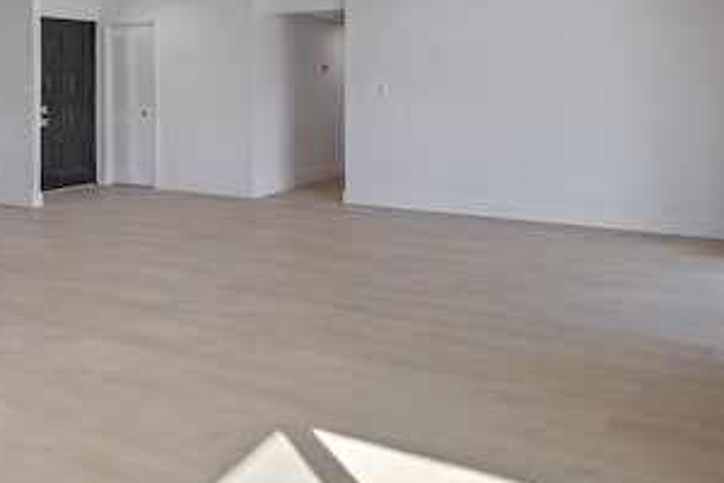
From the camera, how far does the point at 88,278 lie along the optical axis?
521 cm

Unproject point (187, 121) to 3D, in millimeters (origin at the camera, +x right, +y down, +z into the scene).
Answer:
(-2031, -1381, 9092)

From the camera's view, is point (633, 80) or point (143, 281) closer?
point (143, 281)

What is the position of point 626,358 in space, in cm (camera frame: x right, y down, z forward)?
(122, 53, 418)

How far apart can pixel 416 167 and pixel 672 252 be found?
8.46 ft

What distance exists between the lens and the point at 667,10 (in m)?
7.21

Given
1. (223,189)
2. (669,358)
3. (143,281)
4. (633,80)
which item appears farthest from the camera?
(223,189)

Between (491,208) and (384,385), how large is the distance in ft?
15.2

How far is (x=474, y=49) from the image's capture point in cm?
788

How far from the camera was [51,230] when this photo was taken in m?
6.75

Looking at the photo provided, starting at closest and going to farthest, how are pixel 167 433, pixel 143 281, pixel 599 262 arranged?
1. pixel 167 433
2. pixel 143 281
3. pixel 599 262

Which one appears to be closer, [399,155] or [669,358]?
[669,358]

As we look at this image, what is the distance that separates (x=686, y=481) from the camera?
2986 millimetres

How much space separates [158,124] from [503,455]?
714 centimetres

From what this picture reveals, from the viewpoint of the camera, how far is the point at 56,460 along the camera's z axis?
2.81 m

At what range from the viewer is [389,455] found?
3.05 meters

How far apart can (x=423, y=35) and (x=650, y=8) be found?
2.02 metres

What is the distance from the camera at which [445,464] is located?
301 centimetres

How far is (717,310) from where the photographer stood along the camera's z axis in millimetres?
5127

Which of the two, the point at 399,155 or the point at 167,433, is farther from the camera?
the point at 399,155

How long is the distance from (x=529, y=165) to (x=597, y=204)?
675 millimetres

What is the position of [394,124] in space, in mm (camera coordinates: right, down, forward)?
(315, -1217, 8362)

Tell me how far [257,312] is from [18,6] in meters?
4.95
